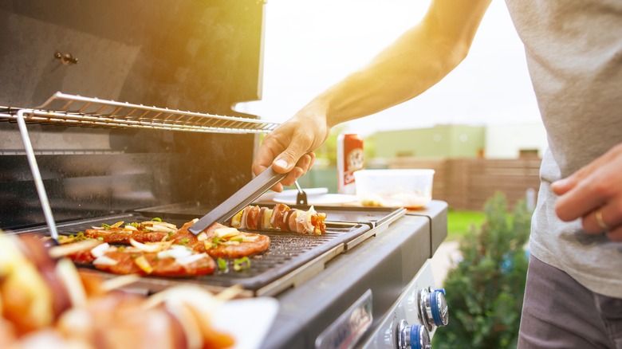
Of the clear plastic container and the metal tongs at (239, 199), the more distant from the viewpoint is the clear plastic container.
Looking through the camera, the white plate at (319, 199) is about 1.4 m away.
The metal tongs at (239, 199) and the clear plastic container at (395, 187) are 0.5 m apart.
